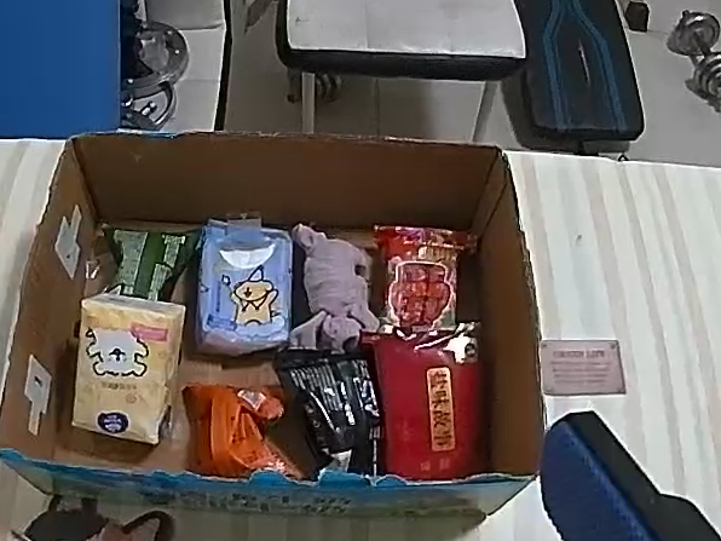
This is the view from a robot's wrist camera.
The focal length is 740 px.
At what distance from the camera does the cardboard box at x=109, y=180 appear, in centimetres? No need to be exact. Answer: 58 centimetres
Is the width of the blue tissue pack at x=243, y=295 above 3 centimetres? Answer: yes
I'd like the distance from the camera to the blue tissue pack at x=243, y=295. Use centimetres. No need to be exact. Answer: 56 centimetres
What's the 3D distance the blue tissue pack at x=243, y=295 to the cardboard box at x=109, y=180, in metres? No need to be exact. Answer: 0.14 metres
